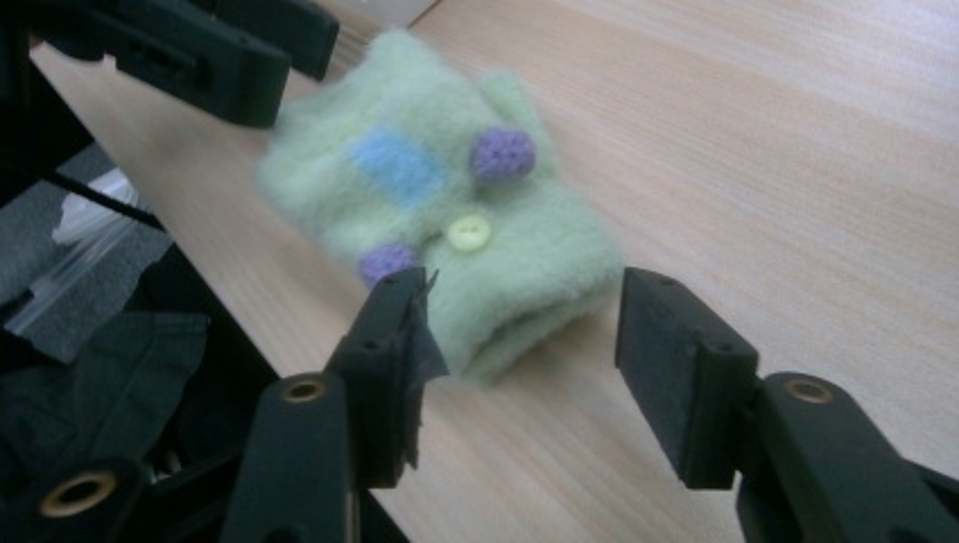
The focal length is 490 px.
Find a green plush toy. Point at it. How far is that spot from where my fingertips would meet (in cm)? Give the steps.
Where the fingertips would meet: pixel (517, 309), depth: about 11.2 cm
Green plush toy: pixel (408, 168), depth: about 13.4 cm
Forward = object depth - fingertip depth = 13.4 - 11.2 = 2.2 cm
Right of the fingertips: about -2.8 cm
Down from the fingertips: about -3.7 cm
Distance = sqrt(forward^2 + right^2 + down^2) = sqrt(2.2^2 + (-2.8)^2 + (-3.7)^2) = 5.1 cm
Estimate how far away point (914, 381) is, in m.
0.120
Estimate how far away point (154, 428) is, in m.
0.258
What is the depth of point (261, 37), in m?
0.170
